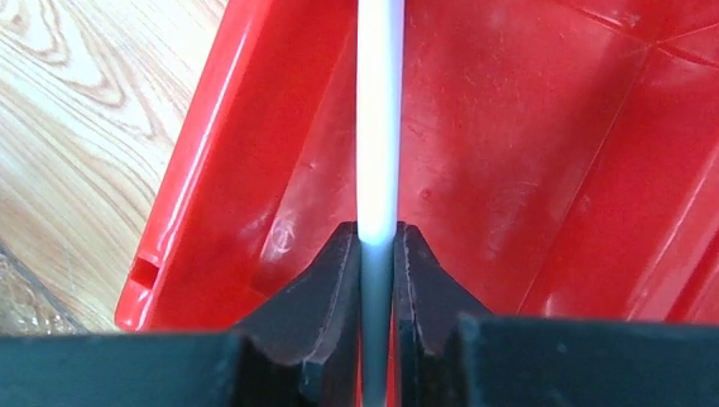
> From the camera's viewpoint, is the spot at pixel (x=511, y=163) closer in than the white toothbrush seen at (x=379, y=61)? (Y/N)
N
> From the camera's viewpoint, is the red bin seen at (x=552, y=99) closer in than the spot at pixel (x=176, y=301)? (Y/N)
N
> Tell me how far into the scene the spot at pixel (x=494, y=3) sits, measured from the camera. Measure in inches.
7.2
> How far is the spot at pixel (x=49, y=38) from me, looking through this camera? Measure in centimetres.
21.8
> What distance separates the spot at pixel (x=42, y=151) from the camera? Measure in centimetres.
22.8
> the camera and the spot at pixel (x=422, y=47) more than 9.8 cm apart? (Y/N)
Y
